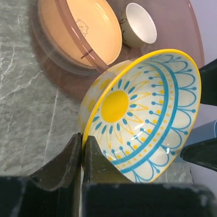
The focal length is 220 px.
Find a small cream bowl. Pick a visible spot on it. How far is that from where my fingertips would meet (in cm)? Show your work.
Where the fingertips would meet: pixel (85, 140), depth ≈ 14.9 cm
Small cream bowl: pixel (139, 24), depth ≈ 56.1 cm
Ahead = object depth - fingertip depth = 56.1 - 14.9 = 41.2 cm
Right of the fingertips ≈ 12.4 cm
Down from the fingertips ≈ -24.8 cm
Total distance = √(ahead² + right² + down²) = √(41.2² + 12.4² + (-24.8)²) = 49.7 cm
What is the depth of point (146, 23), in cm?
58.6
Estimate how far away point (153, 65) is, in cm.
17.5
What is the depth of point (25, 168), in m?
0.367
